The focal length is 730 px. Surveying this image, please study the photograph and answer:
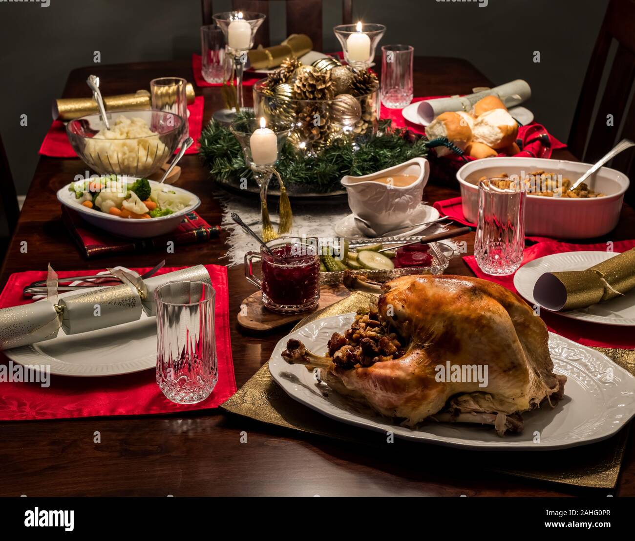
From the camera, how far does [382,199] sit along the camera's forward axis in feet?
4.90

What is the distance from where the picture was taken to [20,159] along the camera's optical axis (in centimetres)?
379

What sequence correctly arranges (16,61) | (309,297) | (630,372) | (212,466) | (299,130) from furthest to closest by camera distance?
(16,61) > (299,130) > (309,297) > (630,372) > (212,466)

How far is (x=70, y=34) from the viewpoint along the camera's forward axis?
3.62 m

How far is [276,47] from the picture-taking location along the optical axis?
2.75 metres

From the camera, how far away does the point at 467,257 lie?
146cm

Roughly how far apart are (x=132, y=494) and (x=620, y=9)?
230cm

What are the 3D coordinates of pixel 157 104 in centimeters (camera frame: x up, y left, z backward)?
(49, 47, -215)

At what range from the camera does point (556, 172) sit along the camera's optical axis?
1.69 meters

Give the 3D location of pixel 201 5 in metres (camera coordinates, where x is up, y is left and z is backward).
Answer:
(1.23, 0.54, -3.41)

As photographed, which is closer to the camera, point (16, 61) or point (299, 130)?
point (299, 130)

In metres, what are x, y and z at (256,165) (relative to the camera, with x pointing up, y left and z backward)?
(0.22, 0.13, -1.55)

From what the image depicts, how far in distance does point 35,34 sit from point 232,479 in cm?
334

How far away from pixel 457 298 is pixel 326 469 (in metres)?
0.25

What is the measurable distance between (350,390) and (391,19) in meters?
3.20

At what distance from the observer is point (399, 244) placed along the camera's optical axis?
1414 millimetres

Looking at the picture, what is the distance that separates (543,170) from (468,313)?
0.96m

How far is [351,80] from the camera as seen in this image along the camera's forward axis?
72.2 inches

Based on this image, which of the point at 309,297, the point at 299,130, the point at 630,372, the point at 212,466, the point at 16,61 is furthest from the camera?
the point at 16,61

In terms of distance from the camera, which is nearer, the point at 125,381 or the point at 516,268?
the point at 125,381

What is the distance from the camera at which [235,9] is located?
3.13m

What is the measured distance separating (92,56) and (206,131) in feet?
6.82
